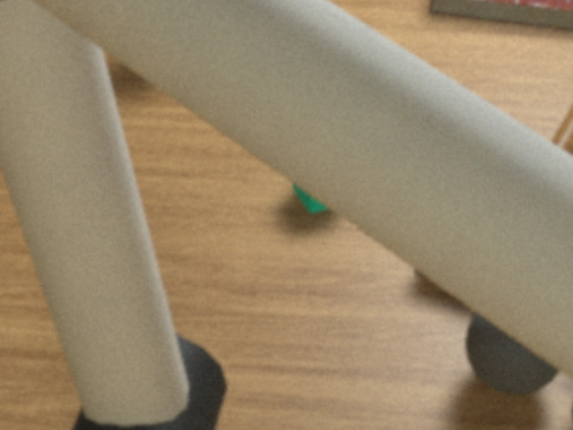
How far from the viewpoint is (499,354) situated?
2.763 feet

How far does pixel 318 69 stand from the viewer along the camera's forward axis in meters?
0.421

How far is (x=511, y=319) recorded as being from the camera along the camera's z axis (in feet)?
1.343

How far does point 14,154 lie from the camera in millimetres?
559
